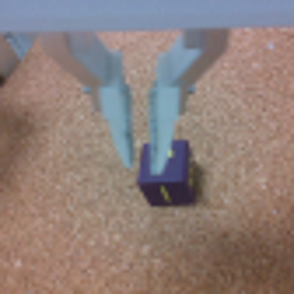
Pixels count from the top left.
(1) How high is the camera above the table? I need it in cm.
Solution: ~23.9 cm
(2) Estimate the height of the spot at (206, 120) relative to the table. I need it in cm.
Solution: ~0.0 cm
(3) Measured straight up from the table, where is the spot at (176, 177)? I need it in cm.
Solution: ~3.8 cm
